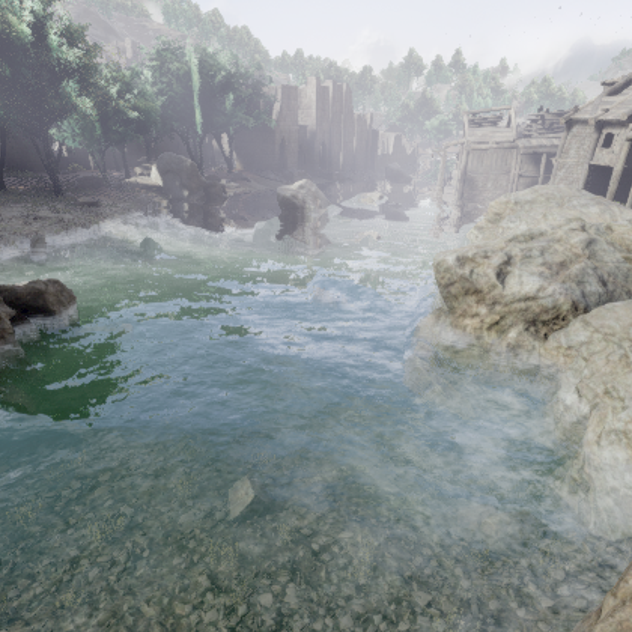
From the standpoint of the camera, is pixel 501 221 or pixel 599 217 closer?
pixel 599 217

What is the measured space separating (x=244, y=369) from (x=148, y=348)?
313cm

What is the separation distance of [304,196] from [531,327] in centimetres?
2852

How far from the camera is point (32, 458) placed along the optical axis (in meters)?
8.77

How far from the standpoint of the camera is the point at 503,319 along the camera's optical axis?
39.0ft

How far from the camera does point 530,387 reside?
11.4 m

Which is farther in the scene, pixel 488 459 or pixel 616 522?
pixel 488 459

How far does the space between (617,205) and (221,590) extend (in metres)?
23.1

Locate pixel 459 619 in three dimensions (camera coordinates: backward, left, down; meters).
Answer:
(-5.38, -1.71, 3.61)

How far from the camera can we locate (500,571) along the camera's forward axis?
617 centimetres

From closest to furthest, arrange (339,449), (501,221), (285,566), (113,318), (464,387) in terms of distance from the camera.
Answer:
(285,566), (339,449), (464,387), (113,318), (501,221)

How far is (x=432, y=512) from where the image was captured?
7.81 metres

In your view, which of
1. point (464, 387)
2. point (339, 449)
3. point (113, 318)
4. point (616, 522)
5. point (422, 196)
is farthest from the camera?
point (422, 196)

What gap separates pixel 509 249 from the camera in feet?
42.6

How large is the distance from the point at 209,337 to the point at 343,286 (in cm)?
569

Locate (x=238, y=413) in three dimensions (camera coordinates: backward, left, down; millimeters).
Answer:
(-10309, 1667, 2128)

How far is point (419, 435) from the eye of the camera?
10753mm

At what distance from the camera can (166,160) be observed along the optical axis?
39033mm

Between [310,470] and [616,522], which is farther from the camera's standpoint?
[310,470]

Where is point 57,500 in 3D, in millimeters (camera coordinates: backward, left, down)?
(-7582, 4136, 2977)

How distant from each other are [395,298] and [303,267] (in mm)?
6702

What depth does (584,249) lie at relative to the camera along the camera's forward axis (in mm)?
13545

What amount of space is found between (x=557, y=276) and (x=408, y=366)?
456 cm
